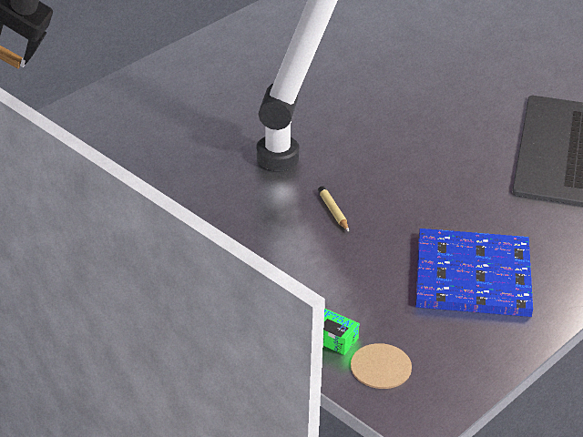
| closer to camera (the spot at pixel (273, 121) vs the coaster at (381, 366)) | The coaster at (381, 366) |
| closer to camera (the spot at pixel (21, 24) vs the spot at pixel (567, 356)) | The spot at pixel (21, 24) |
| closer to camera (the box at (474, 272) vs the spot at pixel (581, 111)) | The box at (474, 272) |
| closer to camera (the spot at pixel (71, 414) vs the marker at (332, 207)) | The spot at pixel (71, 414) |
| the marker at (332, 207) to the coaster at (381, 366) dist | 41 cm |
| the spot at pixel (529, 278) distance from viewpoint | 230 cm |
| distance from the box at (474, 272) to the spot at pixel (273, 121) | 49 cm |
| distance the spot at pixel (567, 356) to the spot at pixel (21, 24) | 169 cm |
